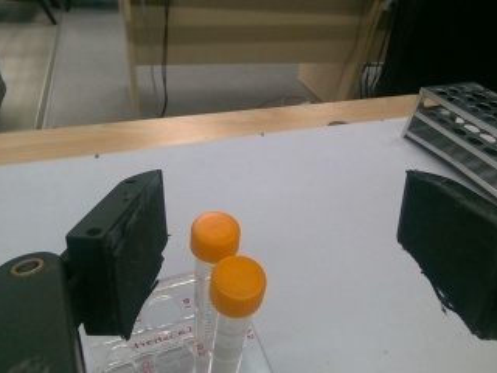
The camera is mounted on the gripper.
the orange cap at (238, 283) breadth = 2.0 centimetres.
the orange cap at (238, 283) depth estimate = 12.3 centimetres.
